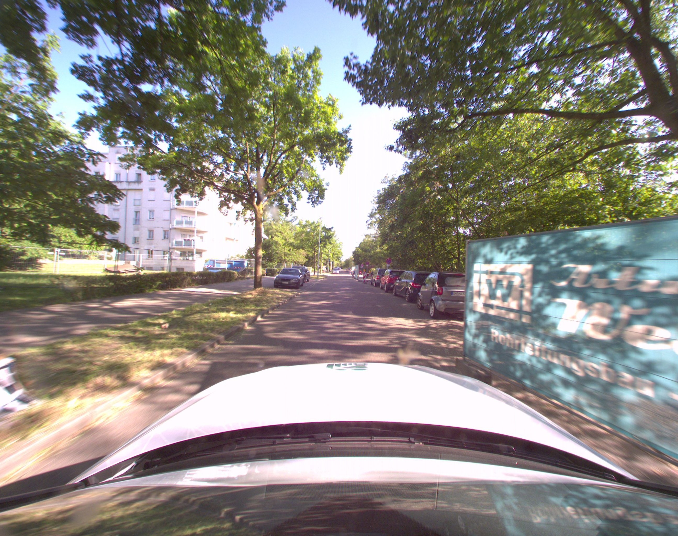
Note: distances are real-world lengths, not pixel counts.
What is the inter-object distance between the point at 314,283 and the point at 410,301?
14001 millimetres

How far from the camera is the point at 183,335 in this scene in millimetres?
5276

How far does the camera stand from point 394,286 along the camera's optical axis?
594 inches

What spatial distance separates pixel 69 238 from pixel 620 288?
3268 centimetres

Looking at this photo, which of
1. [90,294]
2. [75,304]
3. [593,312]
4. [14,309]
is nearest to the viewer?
[593,312]

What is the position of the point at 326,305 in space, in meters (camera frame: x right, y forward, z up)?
(-0.71, 10.45, -1.58)

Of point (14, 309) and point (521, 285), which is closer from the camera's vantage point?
point (521, 285)

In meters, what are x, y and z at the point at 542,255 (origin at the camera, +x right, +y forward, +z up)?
(2.25, 2.87, 0.13)

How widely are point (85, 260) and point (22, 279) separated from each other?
73.4ft

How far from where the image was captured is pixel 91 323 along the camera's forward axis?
5.98m

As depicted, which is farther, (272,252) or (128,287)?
(272,252)

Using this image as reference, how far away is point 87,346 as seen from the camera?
435 centimetres

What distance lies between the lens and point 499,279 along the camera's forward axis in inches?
134

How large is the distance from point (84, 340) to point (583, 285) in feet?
24.2

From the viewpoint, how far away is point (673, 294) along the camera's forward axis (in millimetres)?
1914

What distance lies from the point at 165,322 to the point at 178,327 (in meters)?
0.50

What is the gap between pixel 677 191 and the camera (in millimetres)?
10762

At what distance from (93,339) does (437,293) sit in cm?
838

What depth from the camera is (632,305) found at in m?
2.13

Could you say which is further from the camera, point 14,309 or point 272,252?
point 272,252

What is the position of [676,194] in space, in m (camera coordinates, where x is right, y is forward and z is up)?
(14.25, 10.86, 3.06)

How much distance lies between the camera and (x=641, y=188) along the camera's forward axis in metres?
9.48

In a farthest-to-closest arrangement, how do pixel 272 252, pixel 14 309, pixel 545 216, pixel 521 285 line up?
pixel 272 252 > pixel 545 216 > pixel 14 309 > pixel 521 285
